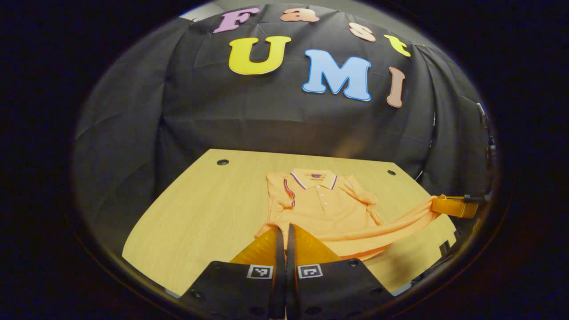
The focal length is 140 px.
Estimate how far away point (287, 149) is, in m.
0.752
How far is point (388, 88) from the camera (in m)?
0.505
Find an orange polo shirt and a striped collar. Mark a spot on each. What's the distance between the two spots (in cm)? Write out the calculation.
Orange polo shirt: pixel (318, 200), depth ≈ 42.1 cm
Striped collar: pixel (301, 174), depth ≈ 54.5 cm
Gap in the image plane ≈ 9.6 cm
Depth gap = 54.5 - 42.1 = 12.4 cm
Straight-line distance = √(gap in the image plane² + depth gap²) = √(9.6² + 12.4²) = 15.7 cm
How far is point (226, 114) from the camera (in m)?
0.687
